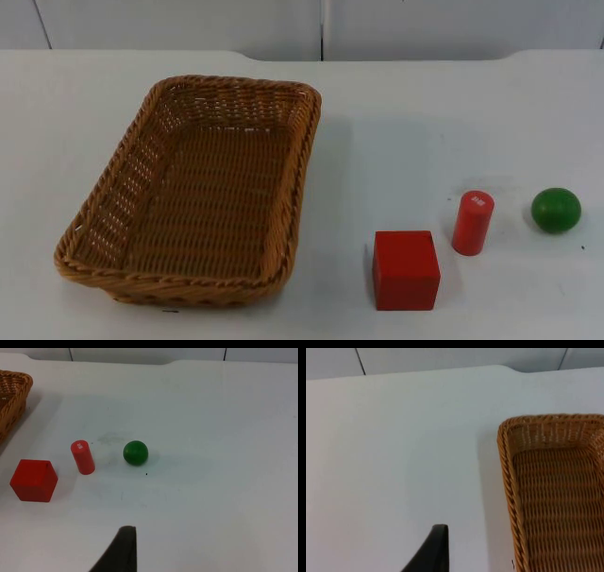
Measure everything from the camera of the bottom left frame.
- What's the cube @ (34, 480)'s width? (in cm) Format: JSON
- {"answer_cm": 7.3}
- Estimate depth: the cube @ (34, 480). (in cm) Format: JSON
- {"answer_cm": 42.8}
